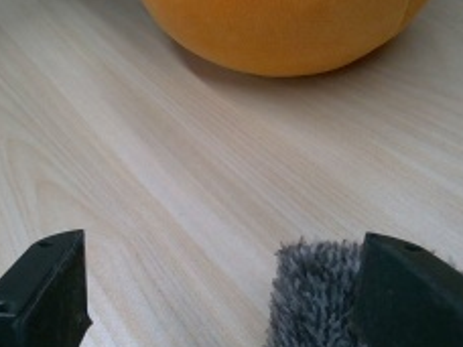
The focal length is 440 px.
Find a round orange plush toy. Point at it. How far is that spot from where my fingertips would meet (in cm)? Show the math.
Where the fingertips would meet: at (213, 260), depth ≈ 11.2 cm
Round orange plush toy: at (275, 29), depth ≈ 16.6 cm
Ahead = object depth - fingertip depth = 16.6 - 11.2 = 5.4 cm
Right of the fingertips ≈ 2.8 cm
Down from the fingertips ≈ -8.4 cm
Straight-line distance = √(ahead² + right² + down²) = √(5.4² + 2.8² + (-8.4)²) = 10.4 cm
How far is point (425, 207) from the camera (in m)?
0.153
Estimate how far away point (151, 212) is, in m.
0.183
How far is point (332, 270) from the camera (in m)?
0.120
